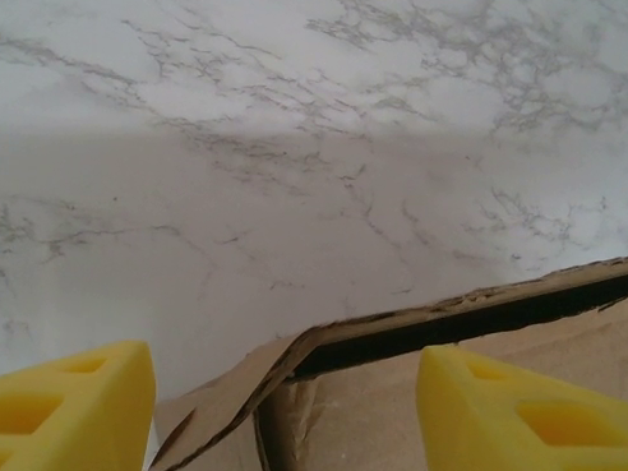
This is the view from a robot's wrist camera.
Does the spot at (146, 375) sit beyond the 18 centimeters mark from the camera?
No
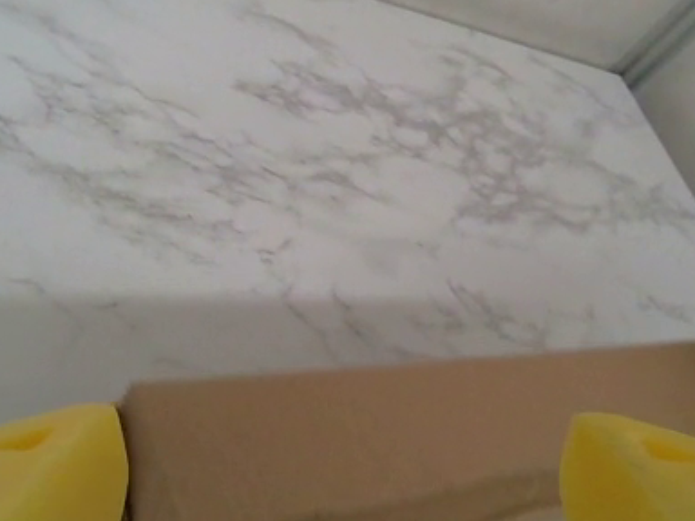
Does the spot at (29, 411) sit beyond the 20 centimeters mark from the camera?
Yes
